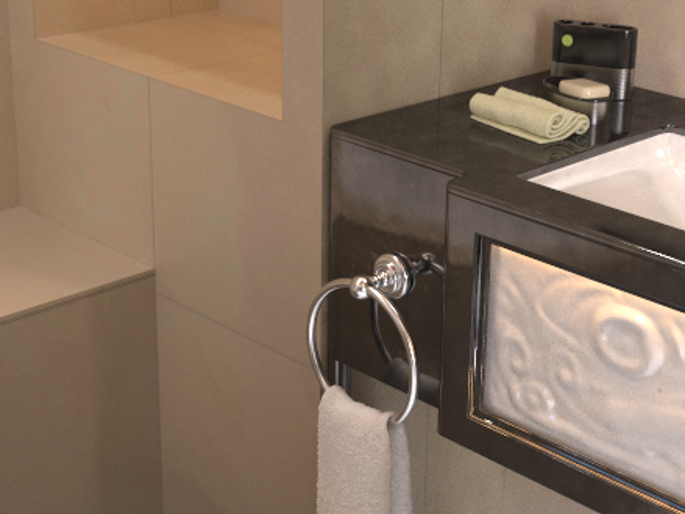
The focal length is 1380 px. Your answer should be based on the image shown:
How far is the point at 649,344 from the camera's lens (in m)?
1.48

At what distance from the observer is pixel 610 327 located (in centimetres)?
152

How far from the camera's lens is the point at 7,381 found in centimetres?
206

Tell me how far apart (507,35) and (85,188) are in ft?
2.42

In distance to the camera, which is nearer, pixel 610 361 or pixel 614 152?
pixel 610 361

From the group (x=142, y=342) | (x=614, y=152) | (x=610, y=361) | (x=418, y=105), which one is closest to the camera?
(x=610, y=361)

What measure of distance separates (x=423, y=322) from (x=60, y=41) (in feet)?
2.84

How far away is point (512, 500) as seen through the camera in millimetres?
2345

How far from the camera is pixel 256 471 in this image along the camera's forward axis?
2.13 meters

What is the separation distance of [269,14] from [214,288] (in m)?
0.58

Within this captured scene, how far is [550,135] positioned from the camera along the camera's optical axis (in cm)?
176

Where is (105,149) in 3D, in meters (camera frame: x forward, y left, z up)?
(2.21, 0.37, 0.17)

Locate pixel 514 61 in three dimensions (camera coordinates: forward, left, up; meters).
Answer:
(2.06, -0.26, 0.29)

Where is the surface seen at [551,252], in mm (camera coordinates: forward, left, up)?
(1520, -231, 5)

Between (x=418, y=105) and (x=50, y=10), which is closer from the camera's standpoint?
(x=418, y=105)

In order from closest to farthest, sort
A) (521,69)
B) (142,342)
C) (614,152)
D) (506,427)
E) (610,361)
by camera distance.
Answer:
(610,361), (506,427), (614,152), (521,69), (142,342)

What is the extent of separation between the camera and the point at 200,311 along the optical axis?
6.99 ft

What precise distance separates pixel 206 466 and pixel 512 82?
768mm

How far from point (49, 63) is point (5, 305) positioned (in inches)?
17.0

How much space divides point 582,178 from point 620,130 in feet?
0.40

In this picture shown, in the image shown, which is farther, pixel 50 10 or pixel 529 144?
pixel 50 10

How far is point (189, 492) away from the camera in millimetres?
2281

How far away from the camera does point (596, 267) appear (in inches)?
58.2
